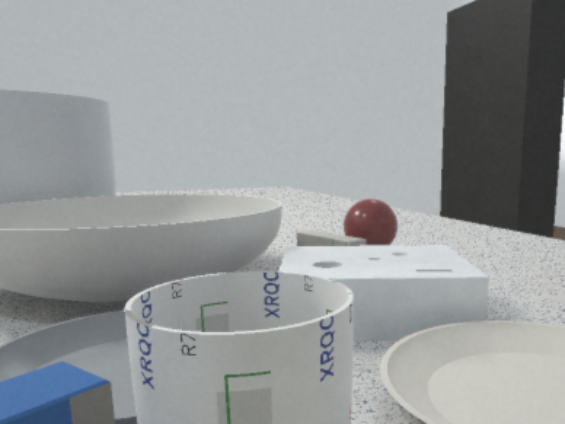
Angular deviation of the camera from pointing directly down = 84 deg
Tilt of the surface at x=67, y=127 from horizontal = 90 deg
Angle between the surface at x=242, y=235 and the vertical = 10 deg
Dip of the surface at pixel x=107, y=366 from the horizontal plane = 0 deg
